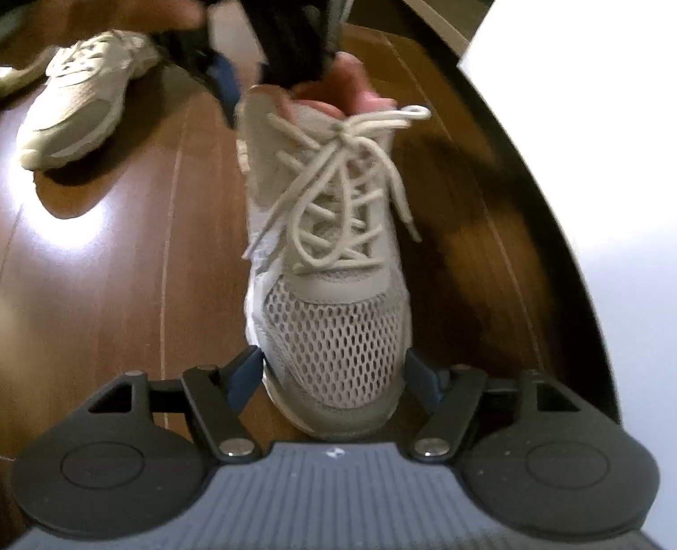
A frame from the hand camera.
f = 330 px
Is the surface at (x=505, y=432) located more distant from the camera compared to the surface at (x=448, y=378)?
No.

How far from the surface at (x=197, y=33) is the surface at (x=325, y=398), in cm?
15.2 cm.

Say the depth of the surface at (x=197, y=33). Use cm.
9.9 cm.

What's the z-distance of the surface at (x=472, y=167) from the camera, in cm?
35.5 cm.

Tell me whether the surface at (x=325, y=398) is closer to the camera than the surface at (x=76, y=175).
Yes.

